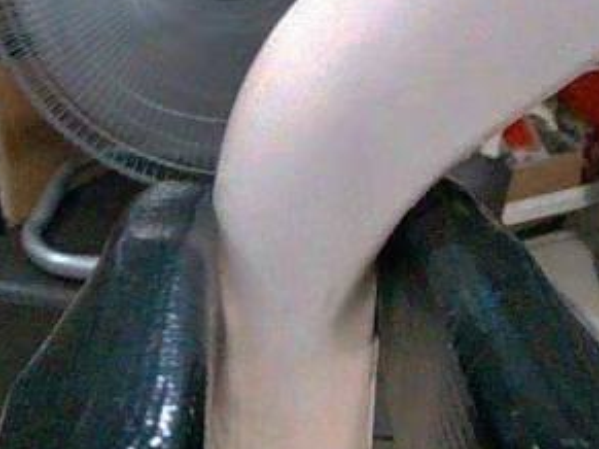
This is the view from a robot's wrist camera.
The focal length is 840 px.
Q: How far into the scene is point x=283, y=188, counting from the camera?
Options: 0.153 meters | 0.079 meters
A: 0.079 meters
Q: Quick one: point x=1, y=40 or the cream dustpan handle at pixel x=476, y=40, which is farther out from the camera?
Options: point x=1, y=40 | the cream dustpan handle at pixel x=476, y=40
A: point x=1, y=40
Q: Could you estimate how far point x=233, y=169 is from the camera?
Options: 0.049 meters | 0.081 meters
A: 0.081 meters
